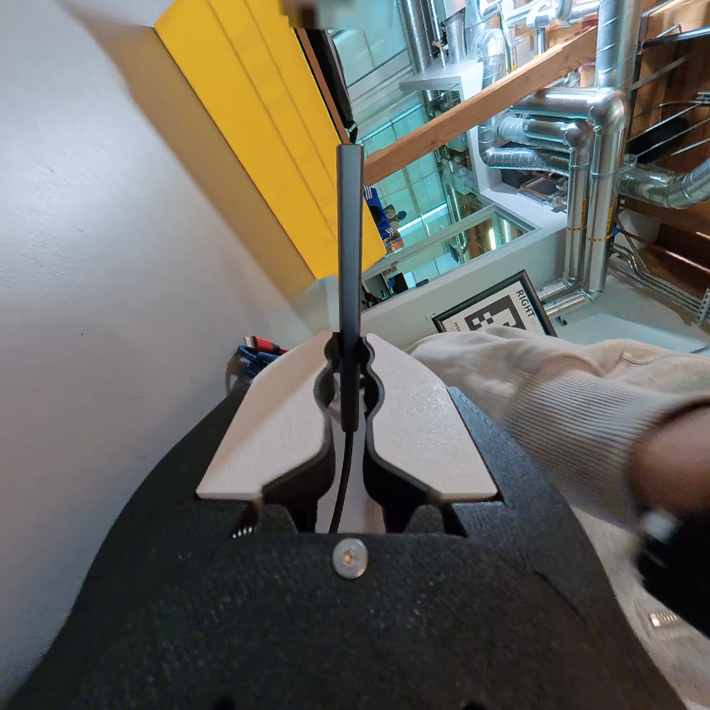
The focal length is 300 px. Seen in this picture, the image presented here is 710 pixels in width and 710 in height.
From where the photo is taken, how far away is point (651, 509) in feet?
0.505

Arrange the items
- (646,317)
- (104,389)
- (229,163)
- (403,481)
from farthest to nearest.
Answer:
(646,317), (229,163), (104,389), (403,481)

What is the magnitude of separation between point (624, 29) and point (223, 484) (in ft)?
10.328

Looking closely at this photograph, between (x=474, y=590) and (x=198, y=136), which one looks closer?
(x=474, y=590)

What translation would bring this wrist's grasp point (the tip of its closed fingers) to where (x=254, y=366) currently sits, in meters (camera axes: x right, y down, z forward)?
(-0.054, 0.016, 0.022)

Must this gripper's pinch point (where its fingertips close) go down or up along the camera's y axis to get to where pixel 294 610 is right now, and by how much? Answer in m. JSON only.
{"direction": "down", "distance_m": 0.047}

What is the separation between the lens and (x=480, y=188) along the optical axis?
4020mm

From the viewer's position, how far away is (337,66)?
1260 mm

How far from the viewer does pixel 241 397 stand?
0.293 feet

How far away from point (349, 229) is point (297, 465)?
0.080 metres

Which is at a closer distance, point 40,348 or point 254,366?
point 40,348

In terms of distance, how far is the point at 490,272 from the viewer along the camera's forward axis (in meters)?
3.087

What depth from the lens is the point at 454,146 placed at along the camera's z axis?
15.793 feet

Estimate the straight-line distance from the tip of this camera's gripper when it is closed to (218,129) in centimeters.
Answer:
29.1

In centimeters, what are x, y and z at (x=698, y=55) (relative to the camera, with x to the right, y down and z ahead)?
(244.2, -212.9, 211.6)

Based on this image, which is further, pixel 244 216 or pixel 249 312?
pixel 244 216

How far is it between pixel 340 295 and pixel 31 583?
0.362 ft

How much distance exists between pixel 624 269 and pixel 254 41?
389.0cm

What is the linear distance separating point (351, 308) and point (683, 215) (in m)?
3.396

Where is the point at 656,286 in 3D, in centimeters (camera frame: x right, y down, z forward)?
(263.2, -59.6, 260.0)

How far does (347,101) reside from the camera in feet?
4.435

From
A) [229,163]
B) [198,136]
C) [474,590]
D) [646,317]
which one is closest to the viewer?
[474,590]

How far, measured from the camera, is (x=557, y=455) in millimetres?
205

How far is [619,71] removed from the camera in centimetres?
195.5

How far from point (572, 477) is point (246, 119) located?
15.97 inches

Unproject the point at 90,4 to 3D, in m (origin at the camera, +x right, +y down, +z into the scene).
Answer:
(-0.154, -0.204, 0.173)

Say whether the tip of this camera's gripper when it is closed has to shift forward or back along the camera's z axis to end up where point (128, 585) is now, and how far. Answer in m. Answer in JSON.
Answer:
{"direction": "back", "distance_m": 0.094}
